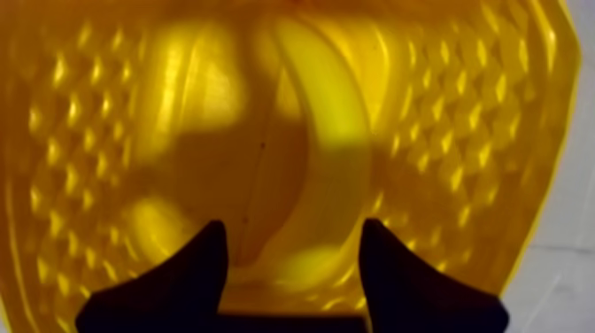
closer: point (x=432, y=162) or point (x=512, y=194) ... Point (x=512, y=194)
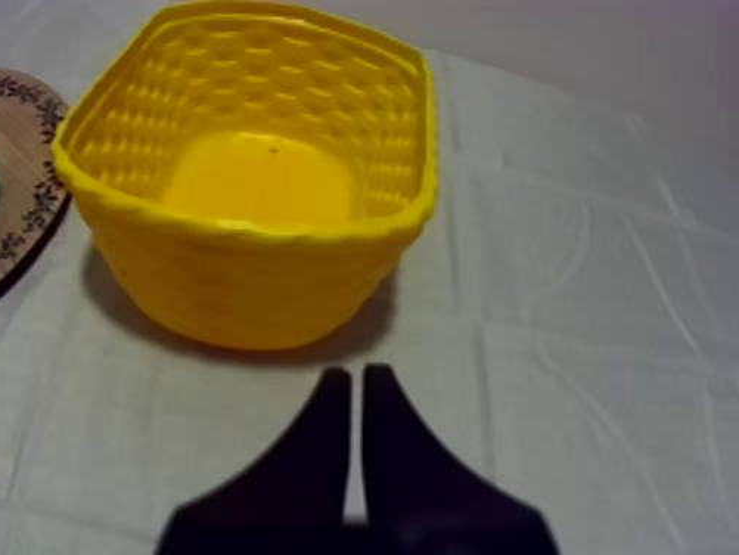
closer: point (x=527, y=312) or point (x=19, y=316) ... Point (x=19, y=316)
